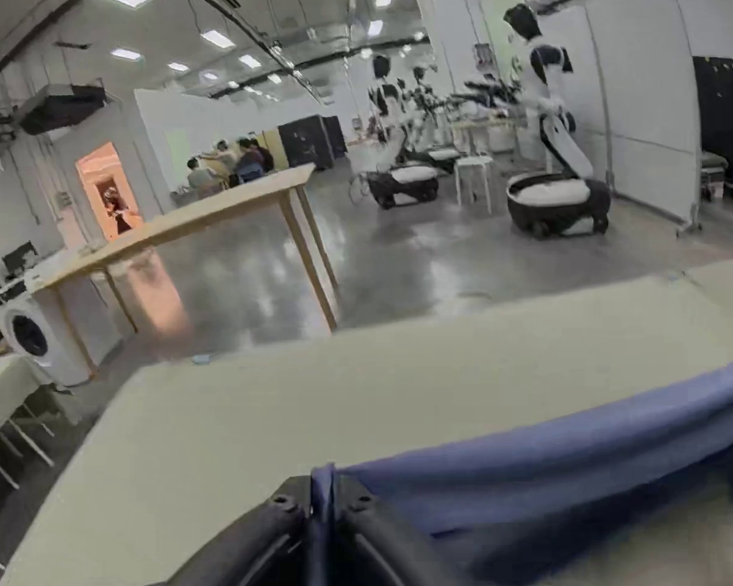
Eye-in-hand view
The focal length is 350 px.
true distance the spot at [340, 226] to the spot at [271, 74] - 4.88 m.
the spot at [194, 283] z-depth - 3.09 m.
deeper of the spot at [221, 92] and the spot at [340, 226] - The spot at [221, 92].
